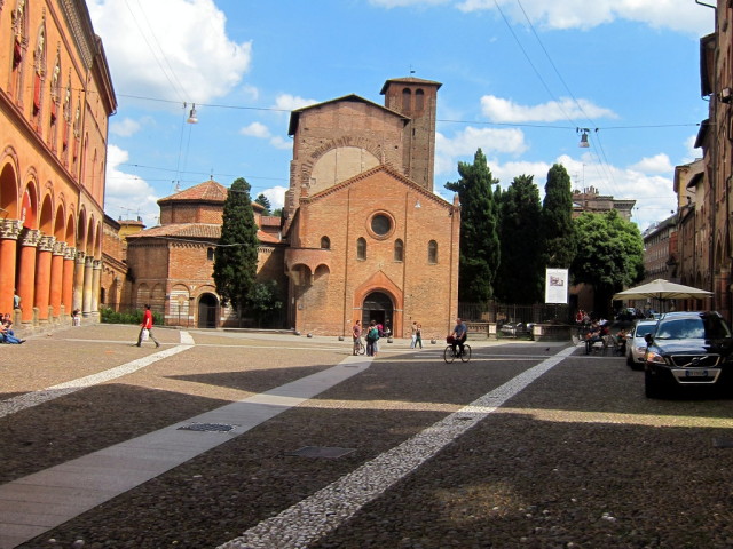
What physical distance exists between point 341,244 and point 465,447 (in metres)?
40.5

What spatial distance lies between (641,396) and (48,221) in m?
23.2

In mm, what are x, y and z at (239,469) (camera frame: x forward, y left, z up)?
(7273, 1274, -1966)

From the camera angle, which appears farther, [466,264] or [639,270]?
[639,270]

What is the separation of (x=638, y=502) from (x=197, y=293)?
5194cm

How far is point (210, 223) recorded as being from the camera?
62.1 metres

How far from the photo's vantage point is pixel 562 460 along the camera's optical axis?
7.64 m

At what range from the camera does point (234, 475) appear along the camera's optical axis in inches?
276

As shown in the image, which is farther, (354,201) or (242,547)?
(354,201)

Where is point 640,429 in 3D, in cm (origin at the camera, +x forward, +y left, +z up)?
(970, -368, -208)

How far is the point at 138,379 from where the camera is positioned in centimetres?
1501

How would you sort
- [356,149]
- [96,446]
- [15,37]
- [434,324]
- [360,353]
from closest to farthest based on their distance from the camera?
[96,446]
[15,37]
[360,353]
[434,324]
[356,149]

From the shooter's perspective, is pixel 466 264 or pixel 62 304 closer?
pixel 62 304

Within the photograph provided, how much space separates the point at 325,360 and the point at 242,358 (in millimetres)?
3006

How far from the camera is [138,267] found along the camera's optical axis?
5753 centimetres

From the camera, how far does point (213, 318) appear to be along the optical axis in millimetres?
55875

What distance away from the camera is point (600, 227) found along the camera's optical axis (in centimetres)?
6053

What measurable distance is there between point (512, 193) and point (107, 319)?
102 feet

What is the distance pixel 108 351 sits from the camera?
21.2 meters

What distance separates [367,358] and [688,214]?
104 feet

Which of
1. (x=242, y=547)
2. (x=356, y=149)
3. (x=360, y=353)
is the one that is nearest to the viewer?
(x=242, y=547)

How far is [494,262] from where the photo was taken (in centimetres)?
5312

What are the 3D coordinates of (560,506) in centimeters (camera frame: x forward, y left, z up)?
(581, -156, -186)
